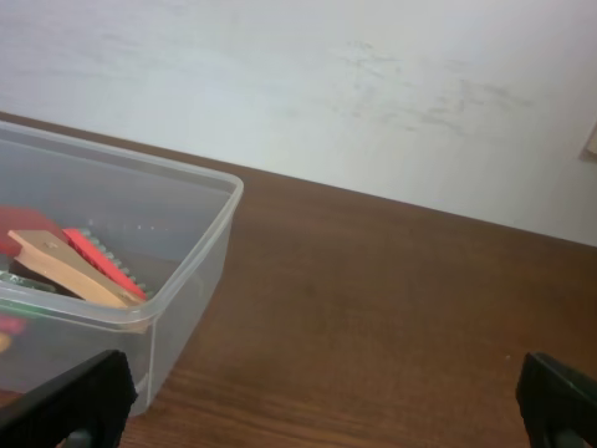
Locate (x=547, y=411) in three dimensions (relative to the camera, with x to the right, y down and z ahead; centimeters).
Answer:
(5.1, 3.9, 8.0)

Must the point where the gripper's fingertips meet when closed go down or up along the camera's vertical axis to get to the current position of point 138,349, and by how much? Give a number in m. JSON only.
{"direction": "down", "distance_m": 0.032}

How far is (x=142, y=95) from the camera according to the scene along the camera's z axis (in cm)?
61.4

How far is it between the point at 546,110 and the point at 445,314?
1.126ft

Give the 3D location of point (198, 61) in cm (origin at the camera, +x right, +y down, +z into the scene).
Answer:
(-14.1, -23.1, 58.0)

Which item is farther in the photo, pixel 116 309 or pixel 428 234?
pixel 428 234

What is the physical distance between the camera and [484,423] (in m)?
0.295

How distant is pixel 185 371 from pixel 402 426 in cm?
16.0

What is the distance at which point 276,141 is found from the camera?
617 mm

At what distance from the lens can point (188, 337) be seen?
313 mm

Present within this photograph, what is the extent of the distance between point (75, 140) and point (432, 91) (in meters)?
0.439

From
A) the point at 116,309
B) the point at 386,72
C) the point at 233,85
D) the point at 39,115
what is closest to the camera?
the point at 116,309

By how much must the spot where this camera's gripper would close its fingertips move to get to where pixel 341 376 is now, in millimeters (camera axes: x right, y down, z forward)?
(29, 84, 219)

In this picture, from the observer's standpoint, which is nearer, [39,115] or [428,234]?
[428,234]

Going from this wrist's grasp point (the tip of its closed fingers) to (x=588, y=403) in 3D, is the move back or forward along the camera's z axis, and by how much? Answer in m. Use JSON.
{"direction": "back", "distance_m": 0.028}

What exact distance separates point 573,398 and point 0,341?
27.0 centimetres

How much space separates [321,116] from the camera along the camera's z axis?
59.0 centimetres

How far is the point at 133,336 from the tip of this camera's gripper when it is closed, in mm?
147

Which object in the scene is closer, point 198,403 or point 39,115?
point 198,403

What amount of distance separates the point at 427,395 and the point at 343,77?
16.64 inches

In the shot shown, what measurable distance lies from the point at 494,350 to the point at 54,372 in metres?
0.351

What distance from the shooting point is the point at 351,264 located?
45.1 centimetres

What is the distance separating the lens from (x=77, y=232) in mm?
371

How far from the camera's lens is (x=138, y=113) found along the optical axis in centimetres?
62.8

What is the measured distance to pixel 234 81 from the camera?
58.6cm

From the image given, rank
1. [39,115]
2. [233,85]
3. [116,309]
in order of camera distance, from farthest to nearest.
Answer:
[39,115] → [233,85] → [116,309]

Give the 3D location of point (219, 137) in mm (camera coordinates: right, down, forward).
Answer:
(-120, -133, 628)
